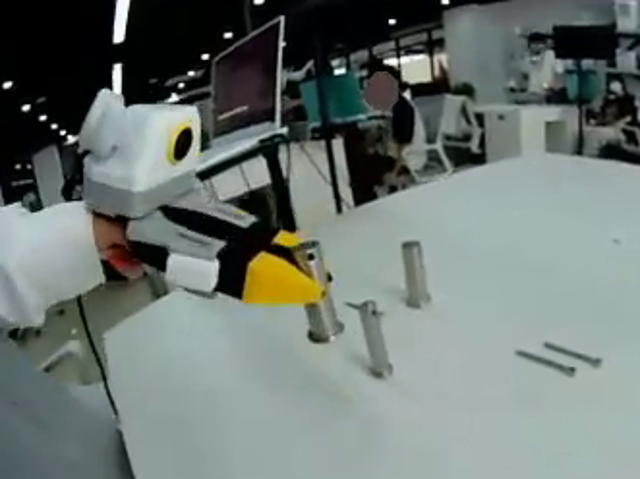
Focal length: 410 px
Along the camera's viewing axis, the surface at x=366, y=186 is 251.2 cm out.
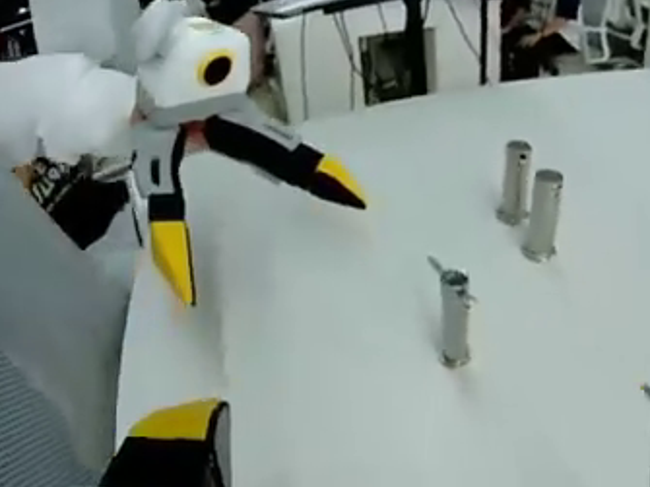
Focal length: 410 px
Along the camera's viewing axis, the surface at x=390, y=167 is 41.2 cm out.
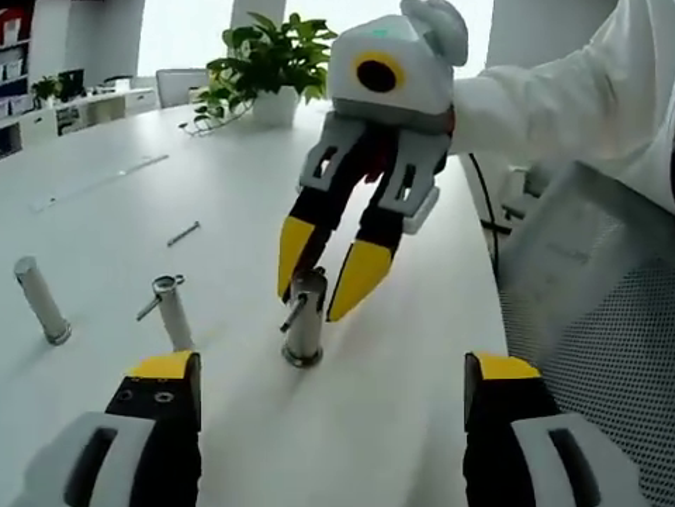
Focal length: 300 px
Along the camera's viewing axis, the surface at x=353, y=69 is 14.1 cm out.
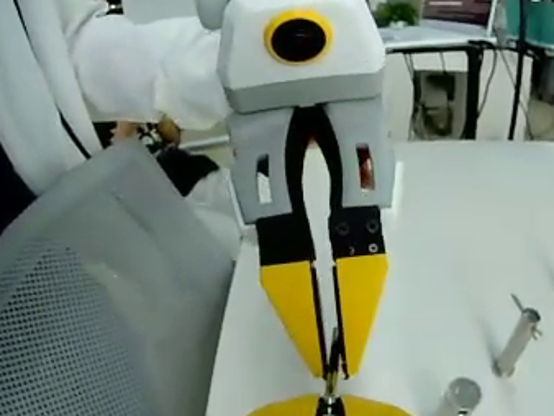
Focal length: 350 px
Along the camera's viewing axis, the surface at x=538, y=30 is 116.9 cm out.
